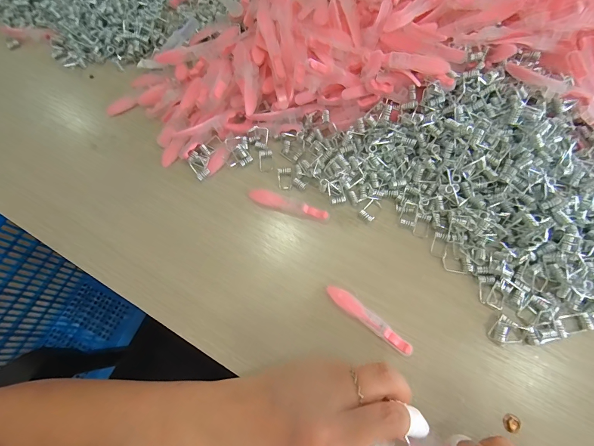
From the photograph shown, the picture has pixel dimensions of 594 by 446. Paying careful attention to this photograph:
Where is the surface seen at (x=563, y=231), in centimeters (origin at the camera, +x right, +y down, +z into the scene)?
(22.1, 0.7, 25.4)

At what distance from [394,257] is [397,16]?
21.8 cm

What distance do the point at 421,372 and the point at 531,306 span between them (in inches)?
4.18

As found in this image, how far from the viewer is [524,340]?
0.243 m

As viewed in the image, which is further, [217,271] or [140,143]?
[140,143]

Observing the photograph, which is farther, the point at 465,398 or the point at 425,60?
the point at 425,60

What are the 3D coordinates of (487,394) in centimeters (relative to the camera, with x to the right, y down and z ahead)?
(14.5, 13.0, 23.3)

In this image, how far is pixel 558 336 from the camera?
23.9cm

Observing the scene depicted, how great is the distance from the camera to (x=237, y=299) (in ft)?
0.883

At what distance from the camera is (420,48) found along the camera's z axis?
28.4 centimetres

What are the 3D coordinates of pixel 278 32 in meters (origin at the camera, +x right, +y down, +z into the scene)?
(-0.018, -0.187, 0.302)

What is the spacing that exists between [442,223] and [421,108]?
0.117 meters

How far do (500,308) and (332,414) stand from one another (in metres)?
0.170

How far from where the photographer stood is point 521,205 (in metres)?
0.266

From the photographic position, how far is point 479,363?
241 millimetres

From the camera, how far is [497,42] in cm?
28.8

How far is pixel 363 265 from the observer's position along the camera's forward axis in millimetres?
270

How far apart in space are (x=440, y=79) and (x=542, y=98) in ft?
0.317

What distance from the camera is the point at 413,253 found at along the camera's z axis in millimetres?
273

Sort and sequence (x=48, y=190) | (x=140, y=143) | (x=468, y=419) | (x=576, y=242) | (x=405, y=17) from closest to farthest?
(x=468, y=419)
(x=576, y=242)
(x=405, y=17)
(x=140, y=143)
(x=48, y=190)

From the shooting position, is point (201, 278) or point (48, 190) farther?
point (48, 190)

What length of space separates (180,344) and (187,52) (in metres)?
0.421

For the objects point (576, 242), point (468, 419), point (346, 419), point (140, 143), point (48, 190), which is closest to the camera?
point (346, 419)
